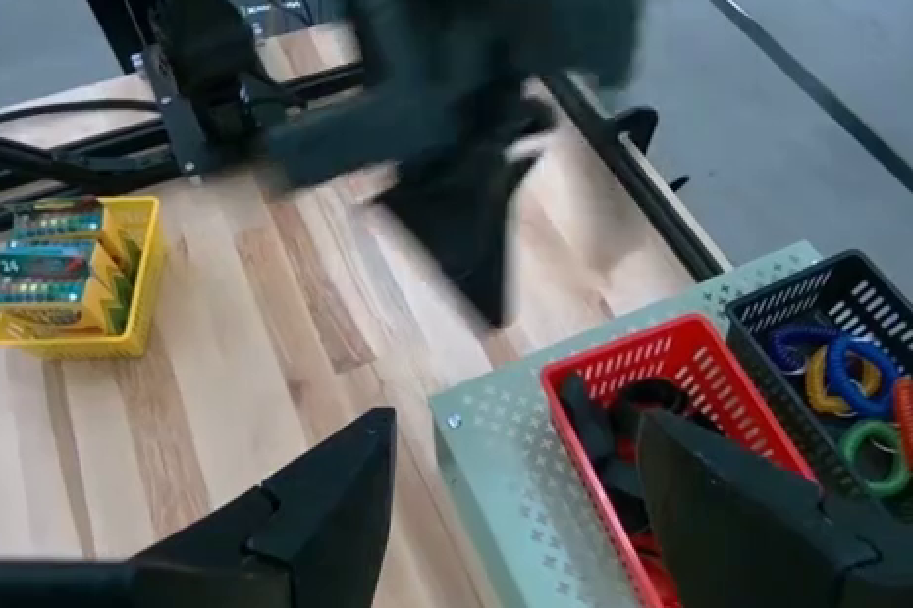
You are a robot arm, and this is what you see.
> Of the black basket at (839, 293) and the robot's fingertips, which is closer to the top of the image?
the black basket at (839, 293)
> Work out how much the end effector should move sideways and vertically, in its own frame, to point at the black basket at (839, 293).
right by 24.9cm, down by 7.6cm
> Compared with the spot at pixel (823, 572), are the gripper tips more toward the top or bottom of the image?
top
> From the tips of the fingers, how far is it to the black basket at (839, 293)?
roughly 41.1cm
